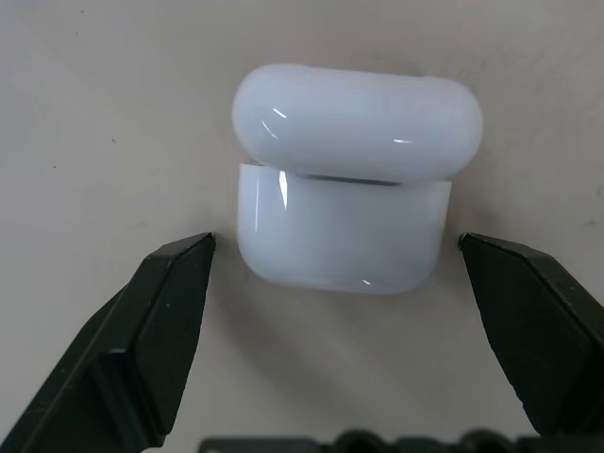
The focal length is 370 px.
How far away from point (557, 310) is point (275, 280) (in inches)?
2.29

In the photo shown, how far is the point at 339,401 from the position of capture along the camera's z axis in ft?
0.361

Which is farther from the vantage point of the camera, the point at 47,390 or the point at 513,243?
the point at 513,243

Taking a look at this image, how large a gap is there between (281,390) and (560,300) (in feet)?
0.252

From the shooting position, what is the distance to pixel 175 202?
0.341ft

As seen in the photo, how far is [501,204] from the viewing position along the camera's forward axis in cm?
10.1

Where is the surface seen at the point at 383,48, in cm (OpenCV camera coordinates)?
(2.1, -4.6, 9.5)

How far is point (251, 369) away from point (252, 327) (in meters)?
0.013

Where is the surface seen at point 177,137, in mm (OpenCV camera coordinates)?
(-34, -25, 101)

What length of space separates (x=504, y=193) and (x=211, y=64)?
85 mm

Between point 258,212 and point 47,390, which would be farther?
point 258,212

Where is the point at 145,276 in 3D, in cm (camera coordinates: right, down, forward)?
(-3.0, 0.9, 7.1)

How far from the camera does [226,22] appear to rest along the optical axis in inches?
3.75

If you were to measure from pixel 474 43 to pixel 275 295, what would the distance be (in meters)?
0.085

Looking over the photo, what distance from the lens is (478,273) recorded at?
0.289ft

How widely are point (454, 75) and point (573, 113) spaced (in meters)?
0.034

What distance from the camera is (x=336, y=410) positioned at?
0.363 feet

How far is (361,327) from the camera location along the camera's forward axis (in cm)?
10.6

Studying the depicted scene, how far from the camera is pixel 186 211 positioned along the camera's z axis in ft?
0.342

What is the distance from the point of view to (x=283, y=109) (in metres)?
0.069
